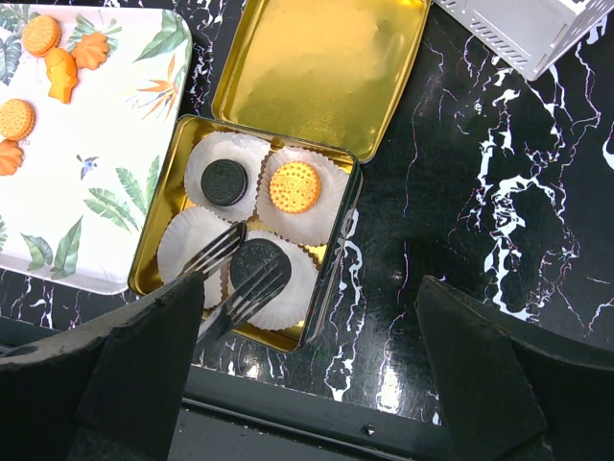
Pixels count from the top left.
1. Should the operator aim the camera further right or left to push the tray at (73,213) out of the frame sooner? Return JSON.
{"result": "right"}
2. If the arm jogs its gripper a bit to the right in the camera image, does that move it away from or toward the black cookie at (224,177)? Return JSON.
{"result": "away from"}
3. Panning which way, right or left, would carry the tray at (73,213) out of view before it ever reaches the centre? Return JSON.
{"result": "right"}
